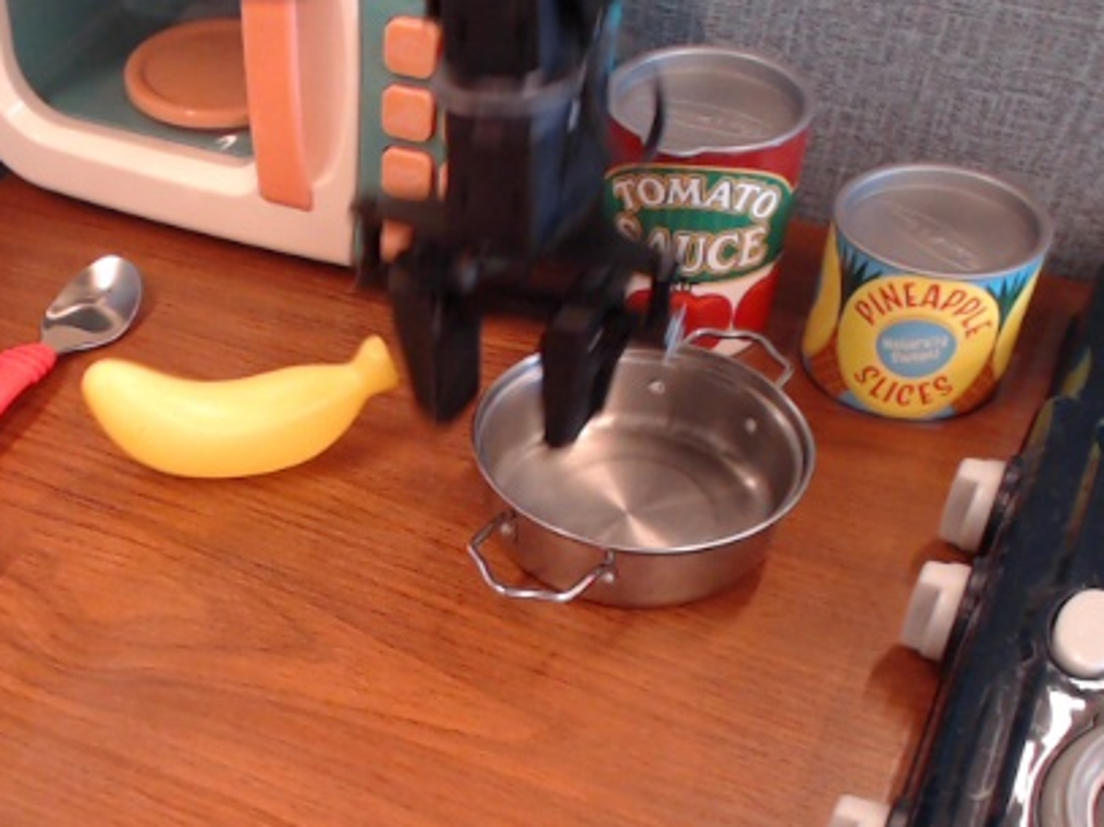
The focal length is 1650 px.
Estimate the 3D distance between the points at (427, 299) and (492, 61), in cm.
7.5
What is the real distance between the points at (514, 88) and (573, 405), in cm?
9.2
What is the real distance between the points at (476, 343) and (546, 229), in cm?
6.4
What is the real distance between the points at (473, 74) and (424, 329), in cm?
8.0
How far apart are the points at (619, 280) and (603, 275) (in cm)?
0.5
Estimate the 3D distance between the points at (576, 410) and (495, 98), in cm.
9.3
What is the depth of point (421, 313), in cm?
48.0
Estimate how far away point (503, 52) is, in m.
0.421
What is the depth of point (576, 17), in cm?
41.9
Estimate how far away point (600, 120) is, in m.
0.459
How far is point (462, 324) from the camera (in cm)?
49.9
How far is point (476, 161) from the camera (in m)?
0.443
